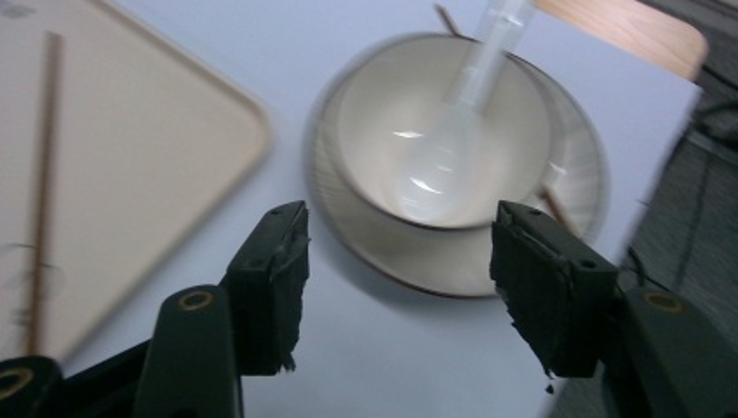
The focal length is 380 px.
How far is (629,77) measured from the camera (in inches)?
11.97

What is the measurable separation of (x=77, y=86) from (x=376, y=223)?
250 millimetres

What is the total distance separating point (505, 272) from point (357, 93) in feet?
0.47

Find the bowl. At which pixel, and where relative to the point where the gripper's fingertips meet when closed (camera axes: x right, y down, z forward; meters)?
(375, 138), offset (-0.005, -0.046, 0.099)

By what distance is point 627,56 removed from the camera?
0.31 metres

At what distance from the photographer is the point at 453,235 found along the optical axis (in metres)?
0.17

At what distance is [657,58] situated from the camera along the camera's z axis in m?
0.33

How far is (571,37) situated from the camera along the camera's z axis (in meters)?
0.32

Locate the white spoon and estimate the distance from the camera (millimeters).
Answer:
(441, 164), 221 millimeters

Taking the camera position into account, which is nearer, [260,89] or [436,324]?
[436,324]

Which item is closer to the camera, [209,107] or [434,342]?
[434,342]

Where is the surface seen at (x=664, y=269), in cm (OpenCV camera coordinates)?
(72.1, 14.8, 91.6)

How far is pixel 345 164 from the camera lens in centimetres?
18.2

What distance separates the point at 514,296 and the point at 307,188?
18.5 centimetres

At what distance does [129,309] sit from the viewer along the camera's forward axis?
0.724ft

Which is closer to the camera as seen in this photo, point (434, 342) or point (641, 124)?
point (434, 342)

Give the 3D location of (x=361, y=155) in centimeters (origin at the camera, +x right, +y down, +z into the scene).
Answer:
(-0.4, -2.8, 20.1)

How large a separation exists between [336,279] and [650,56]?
1.111 feet

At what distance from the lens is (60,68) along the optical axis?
284 millimetres
